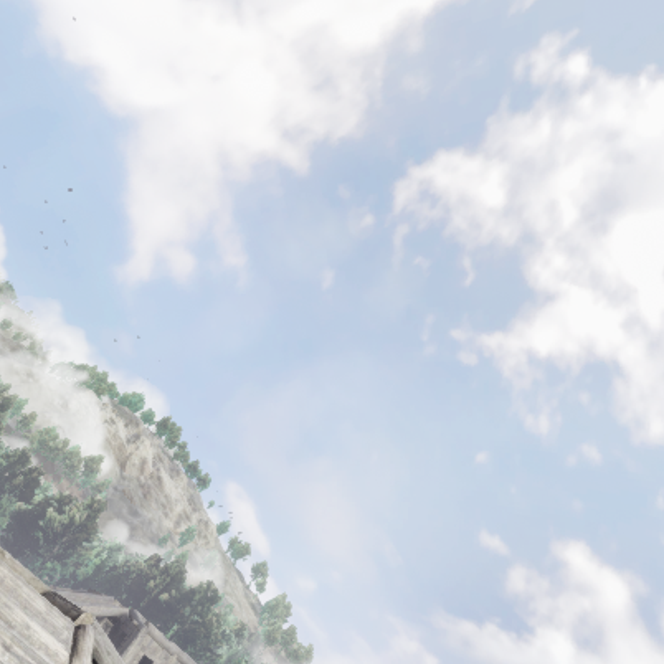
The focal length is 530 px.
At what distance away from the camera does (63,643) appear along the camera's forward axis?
876cm

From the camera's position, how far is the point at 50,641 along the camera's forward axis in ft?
27.9

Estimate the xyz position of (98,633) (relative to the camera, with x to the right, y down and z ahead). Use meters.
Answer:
(-4.22, 5.37, 9.70)

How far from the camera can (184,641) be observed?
2990 inches

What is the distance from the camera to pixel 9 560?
10.9m

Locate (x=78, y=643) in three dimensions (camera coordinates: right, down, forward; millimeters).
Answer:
(-4234, 5129, 8974)

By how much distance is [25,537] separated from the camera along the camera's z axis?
65286 mm

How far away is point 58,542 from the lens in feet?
211

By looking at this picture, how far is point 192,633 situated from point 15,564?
76.9 metres

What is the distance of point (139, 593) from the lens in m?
78.9

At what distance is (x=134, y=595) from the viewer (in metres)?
78.7

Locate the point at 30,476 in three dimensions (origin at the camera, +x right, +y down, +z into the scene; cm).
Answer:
(-4298, 2024, 7533)

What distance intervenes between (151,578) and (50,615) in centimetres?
8137

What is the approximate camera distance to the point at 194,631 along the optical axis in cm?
7687

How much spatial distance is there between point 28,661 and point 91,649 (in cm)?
144
